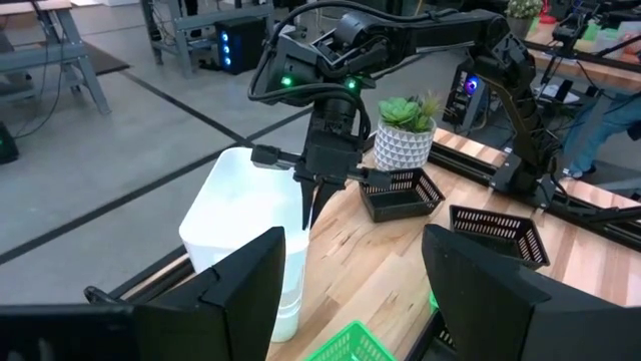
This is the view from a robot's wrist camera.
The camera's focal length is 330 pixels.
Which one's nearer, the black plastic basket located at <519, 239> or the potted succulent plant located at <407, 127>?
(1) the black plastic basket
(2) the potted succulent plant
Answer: 1
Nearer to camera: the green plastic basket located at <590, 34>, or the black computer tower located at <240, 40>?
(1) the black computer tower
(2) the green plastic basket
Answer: 2
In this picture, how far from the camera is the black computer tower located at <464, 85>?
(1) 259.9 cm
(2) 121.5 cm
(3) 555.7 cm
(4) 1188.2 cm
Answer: 1
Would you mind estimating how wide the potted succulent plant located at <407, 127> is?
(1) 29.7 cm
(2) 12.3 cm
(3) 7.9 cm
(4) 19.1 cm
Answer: 2
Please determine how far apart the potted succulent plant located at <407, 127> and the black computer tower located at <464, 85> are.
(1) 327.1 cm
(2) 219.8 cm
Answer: 2
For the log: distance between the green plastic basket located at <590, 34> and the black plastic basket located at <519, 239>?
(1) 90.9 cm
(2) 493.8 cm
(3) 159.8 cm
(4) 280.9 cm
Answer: 3
